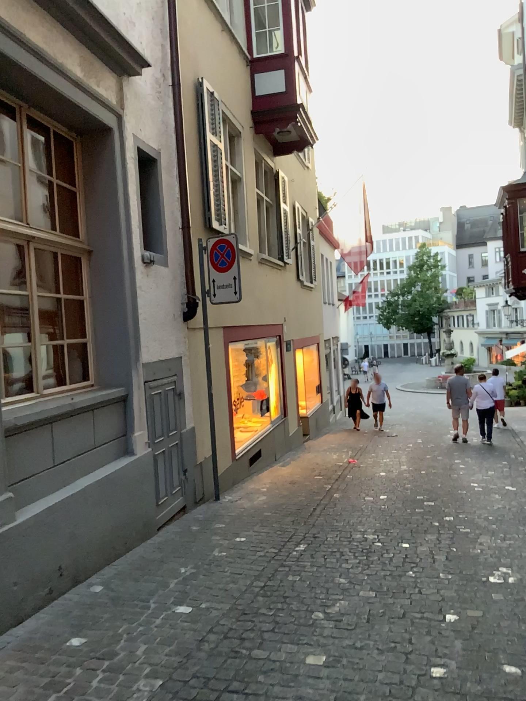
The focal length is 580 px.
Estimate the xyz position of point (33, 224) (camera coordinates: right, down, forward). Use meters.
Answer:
(-1.83, -0.95, 4.68)

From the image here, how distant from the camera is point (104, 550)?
453 centimetres

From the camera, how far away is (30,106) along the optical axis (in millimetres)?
4566

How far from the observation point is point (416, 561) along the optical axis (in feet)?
14.6

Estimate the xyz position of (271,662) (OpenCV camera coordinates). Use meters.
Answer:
(0.05, 1.64, 2.99)

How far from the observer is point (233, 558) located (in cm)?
466

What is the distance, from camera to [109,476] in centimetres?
467

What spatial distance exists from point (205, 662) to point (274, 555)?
1.71 m

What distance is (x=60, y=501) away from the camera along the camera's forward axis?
397 cm

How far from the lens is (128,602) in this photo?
150 inches

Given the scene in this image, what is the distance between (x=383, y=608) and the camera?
3.61 m

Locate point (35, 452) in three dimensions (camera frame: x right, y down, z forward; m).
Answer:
(-1.50, 0.72, 3.88)

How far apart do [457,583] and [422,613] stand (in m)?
0.62

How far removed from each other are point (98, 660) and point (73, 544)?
1.17 m

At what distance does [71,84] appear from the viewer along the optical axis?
14.5 ft
